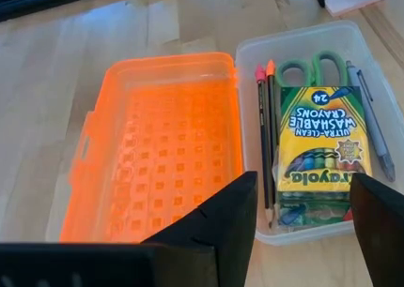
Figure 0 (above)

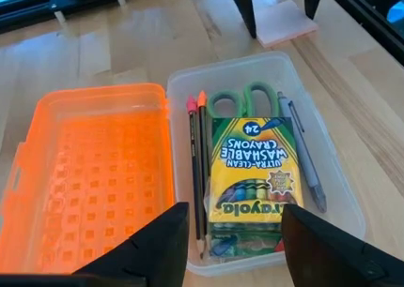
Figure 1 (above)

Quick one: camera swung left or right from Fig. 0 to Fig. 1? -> right
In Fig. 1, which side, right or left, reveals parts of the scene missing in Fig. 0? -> right
